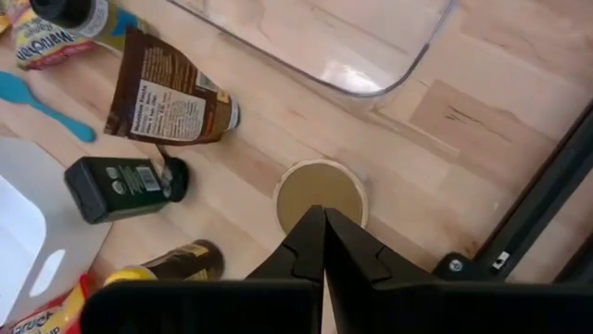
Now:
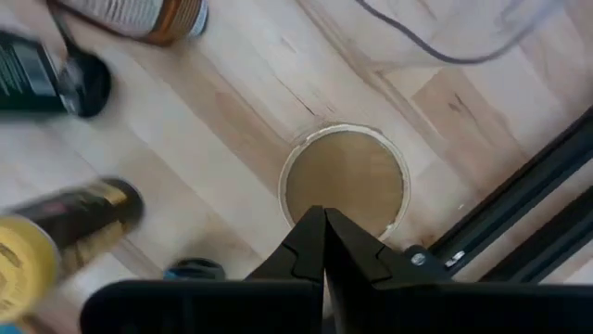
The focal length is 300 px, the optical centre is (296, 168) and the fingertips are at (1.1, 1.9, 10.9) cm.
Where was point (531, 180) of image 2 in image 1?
[563, 161]
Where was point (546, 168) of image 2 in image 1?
[576, 144]
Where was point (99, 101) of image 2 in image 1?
[183, 187]
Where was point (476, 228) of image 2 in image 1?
[515, 224]
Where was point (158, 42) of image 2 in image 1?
[211, 139]
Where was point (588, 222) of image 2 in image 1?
out of view
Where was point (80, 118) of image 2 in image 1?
[176, 202]
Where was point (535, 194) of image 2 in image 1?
[572, 173]
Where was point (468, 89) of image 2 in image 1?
[459, 97]
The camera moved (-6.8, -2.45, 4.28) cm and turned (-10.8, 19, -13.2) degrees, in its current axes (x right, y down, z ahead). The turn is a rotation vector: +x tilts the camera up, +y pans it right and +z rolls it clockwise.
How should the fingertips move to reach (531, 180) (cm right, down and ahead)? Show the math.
In image 1: (563, 161)
Lens distortion: small
Without the rotation = (563, 161) rotated by (10.8, -19, 13.2) degrees = (424, 151)
Shift in x = 424 - 531 = -107 px
Pixels from centre = 424 - 296 = 128 px
Depth = (focal length * move right - pixels from centre * move ahead) / shift = (300 * (-6.8) - 128 * 4.28) / (-107) = (-2040 - 547.84) / (-107) = -2587.84 / (-107) = 24.2 cm
Right of the camera: about 19.2 cm
Down from the camera: about 0.9 cm
From the fingertips = (right, down, depth) - fingertips = (19.2, 0.9, 24.2) - (1.1, 1.9, 10.9) = (18.1, -1.0, 13.3) cm
Between the fingers? no
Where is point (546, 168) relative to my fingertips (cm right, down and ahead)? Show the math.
In image 1: (576, 144)
Lens distortion: small
Without the rotation = (576, 144) rotated by (10.8, -19, 13.2) degrees = (437, 140)
Shift in x = 437 - 546 = -109 px
Pixels from centre = 437 - 296 = 141 px
Depth = (focal length * move right - pixels from centre * move ahead) / shift = (300 * (-6.8) - 141 * 4.28) / (-109) = (-2040 - 603.48) / (-109) = -2643.48 / (-109) = 24.3 cm
Right of the camera: about 20.5 cm
Down from the camera: about 0.0 cm
From the fingertips = (right, down, depth) - fingertips = (20.5, 0.0, 24.3) - (1.1, 1.9, 10.9) = (19.4, -1.9, 13.4) cm
Between the fingers? no
